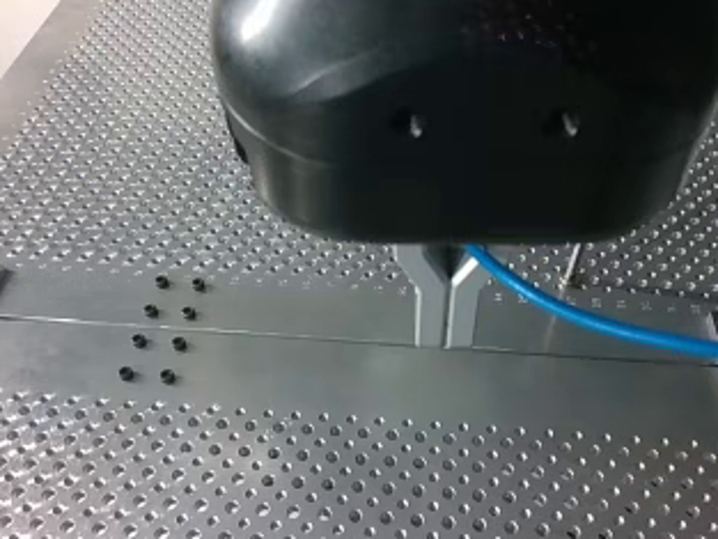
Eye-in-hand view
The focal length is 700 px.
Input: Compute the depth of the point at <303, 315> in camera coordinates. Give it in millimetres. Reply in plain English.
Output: Maybe 558 mm.
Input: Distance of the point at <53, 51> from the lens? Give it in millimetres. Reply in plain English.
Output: Maybe 824 mm.
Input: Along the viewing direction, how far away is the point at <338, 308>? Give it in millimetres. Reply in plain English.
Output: Around 562 mm.
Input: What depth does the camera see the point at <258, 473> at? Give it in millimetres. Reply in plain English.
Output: Around 467 mm.
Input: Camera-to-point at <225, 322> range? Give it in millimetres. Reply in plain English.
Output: It's about 556 mm away.
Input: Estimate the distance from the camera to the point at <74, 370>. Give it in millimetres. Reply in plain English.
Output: Around 527 mm.
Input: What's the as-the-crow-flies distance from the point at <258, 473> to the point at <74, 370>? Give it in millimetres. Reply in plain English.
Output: I get 166 mm.
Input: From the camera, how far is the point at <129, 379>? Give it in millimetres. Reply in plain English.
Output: Estimated at 520 mm.
